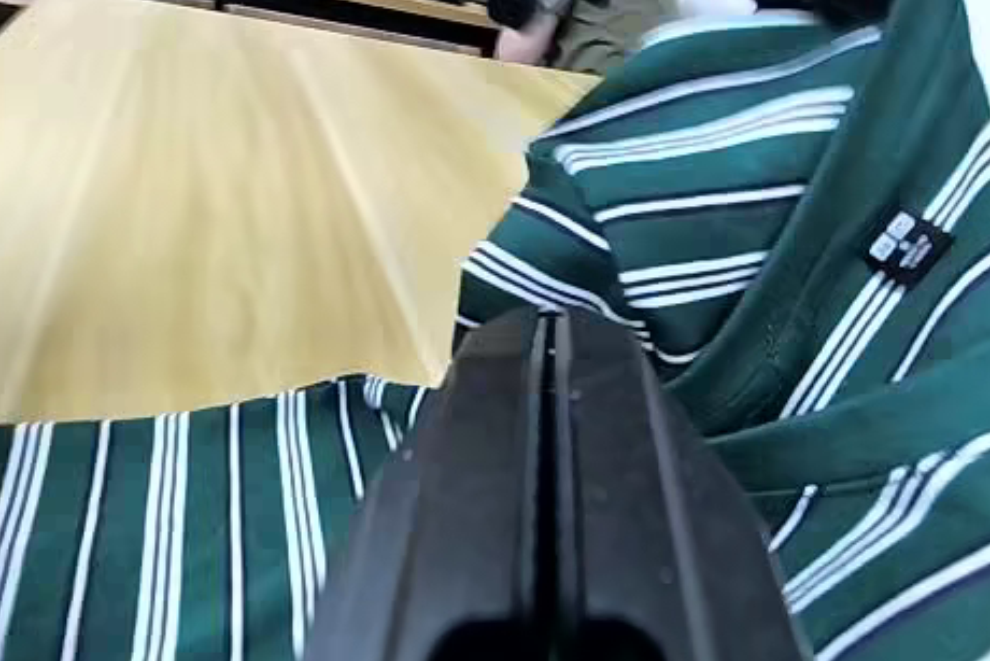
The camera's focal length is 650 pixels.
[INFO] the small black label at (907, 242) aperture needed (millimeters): 13
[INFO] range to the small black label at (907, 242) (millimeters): 143
